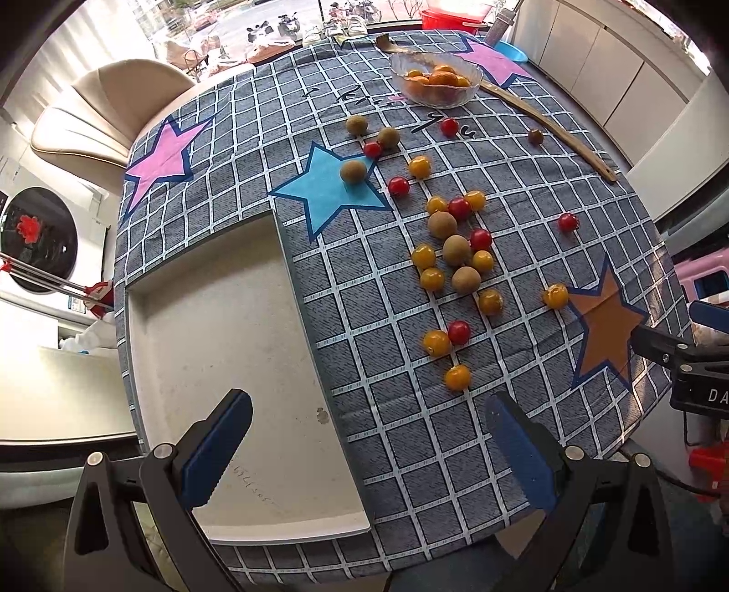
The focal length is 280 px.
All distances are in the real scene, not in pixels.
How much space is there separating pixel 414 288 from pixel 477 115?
0.886 feet

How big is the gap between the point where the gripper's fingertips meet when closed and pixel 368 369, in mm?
107

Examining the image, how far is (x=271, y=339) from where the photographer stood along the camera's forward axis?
0.808 feet

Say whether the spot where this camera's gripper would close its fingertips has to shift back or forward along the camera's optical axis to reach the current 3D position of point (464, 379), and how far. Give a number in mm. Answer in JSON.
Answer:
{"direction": "forward", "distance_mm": 83}

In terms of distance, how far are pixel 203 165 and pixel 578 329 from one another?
1.660 feet

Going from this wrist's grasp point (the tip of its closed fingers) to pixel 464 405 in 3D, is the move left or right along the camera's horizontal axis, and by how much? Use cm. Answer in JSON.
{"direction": "right", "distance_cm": 8.4}

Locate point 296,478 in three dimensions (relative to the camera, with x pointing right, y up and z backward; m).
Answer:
(-0.064, -0.152, -0.216)

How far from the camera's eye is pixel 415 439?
22.0cm

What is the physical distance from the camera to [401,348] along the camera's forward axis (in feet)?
0.784

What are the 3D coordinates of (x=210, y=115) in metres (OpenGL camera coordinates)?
(-0.271, 0.339, -0.344)

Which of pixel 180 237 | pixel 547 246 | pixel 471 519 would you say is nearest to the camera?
pixel 471 519

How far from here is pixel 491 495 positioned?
0.200 metres

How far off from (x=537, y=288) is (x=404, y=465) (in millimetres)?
209

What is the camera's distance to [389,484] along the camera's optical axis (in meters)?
0.212

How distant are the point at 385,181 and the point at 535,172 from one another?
19.0 cm

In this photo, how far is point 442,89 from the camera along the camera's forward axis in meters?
0.249

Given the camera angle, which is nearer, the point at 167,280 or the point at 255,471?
the point at 255,471

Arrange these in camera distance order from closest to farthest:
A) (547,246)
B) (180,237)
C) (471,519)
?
(471,519) → (547,246) → (180,237)

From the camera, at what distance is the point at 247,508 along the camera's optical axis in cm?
21.0

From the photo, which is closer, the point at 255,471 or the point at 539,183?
the point at 255,471

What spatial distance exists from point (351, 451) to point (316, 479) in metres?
0.044

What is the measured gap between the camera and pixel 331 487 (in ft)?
0.702

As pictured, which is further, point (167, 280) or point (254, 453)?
point (167, 280)

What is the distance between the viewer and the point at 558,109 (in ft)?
0.946

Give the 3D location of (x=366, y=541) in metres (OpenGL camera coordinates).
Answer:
(-0.001, -0.216, -0.198)

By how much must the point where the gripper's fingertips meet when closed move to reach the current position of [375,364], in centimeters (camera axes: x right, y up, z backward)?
(0.7, -1.2, -10.7)

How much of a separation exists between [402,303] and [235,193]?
23.6 cm
